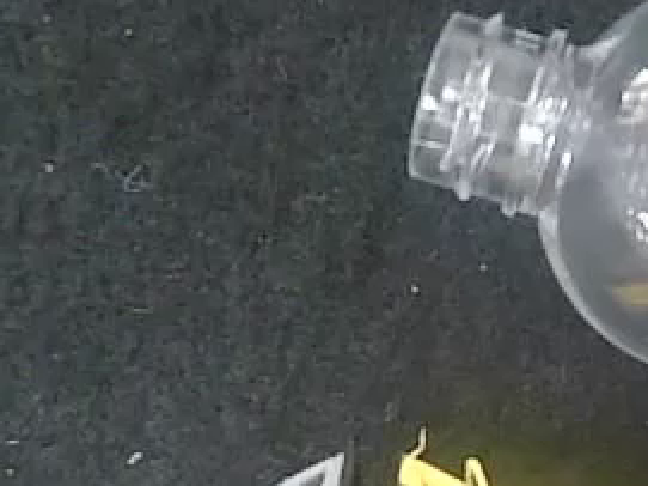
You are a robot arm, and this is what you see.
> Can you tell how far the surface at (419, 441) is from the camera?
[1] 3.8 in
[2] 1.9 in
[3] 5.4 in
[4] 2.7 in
[3]
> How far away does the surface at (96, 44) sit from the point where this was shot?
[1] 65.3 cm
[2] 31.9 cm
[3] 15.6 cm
[3]
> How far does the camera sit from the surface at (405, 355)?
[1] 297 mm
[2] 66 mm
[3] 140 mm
[3]
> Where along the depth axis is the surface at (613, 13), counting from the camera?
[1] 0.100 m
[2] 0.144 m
[2]
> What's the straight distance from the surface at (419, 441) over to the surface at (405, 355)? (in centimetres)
1.1 cm
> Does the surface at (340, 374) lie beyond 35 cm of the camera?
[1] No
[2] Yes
[1]
